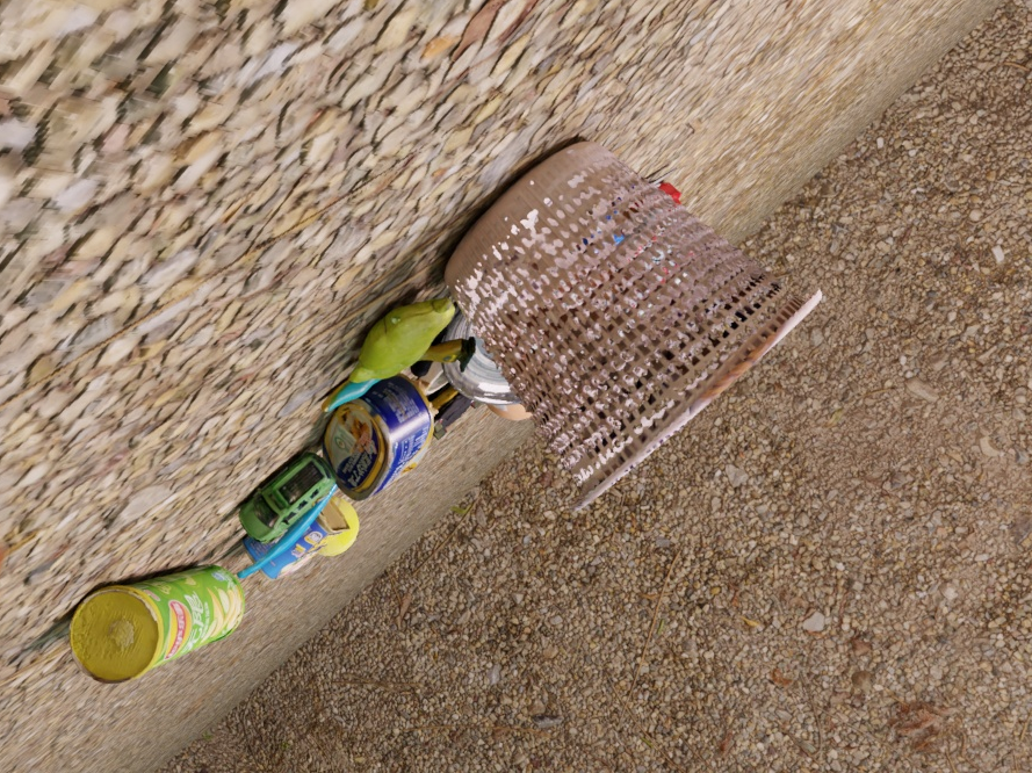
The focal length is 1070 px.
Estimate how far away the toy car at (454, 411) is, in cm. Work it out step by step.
Endpoints: (471, 398), (434, 437)
True span ≈ 5.9 cm
Span in pixels = √((471 - 434)² + (437 - 398)²) = 54 px
Distance from the camera = focal length × true span / span in pixels = 1070 × 5.9 / 54 = 116.9 cm
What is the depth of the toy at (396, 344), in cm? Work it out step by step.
Endpoints: (356, 362), (456, 308)
True span ≈ 8.2 cm
Span in pixels = √((456 - 356)² + (362 - 308)²) = 114 px
Distance from the camera = focal length × true span / span in pixels = 1070 × 8.2 / 114 = 77.0 cm
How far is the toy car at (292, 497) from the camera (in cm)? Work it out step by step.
Endpoints: (246, 533), (325, 459)
True span ≈ 9.3 cm
Span in pixels = √((325 - 246)² + (533 - 459)²) = 108 px
Distance from the camera = focal length × true span / span in pixels = 1070 × 9.3 / 108 = 92.1 cm
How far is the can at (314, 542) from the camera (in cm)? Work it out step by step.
Endpoints: (252, 558), (355, 509)
True span ≈ 11.7 cm
Span in pixels = √((355 - 252)² + (558 - 509)²) = 114 px
Distance from the camera = focal length × true span / span in pixels = 1070 × 11.7 / 114 = 109.8 cm
